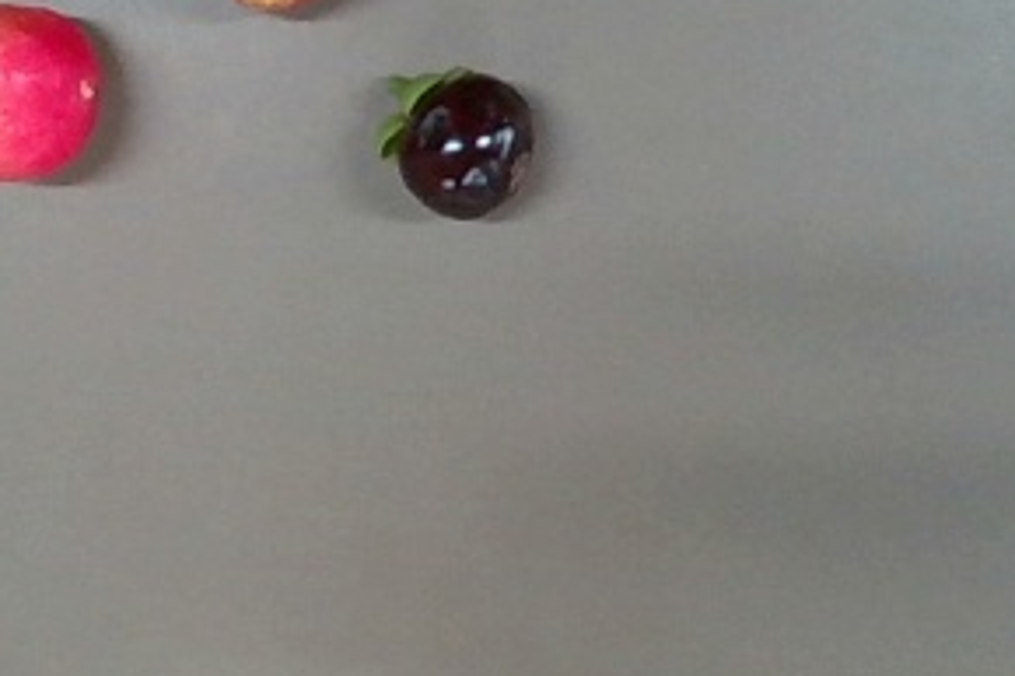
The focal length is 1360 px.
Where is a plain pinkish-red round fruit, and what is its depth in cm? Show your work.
Position in the image: (1, 85)
Endpoints: (0, 5), (0, 180)
Size in the image = 180 - 5 = 175 px
True size ~ 7.3 cm
Depth = focal length * true size / size in the image = 1360 * 7.3 / 175 = 56.7 cm
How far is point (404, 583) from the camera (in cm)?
64.9
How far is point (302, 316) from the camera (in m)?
0.63
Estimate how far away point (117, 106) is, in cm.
62.0
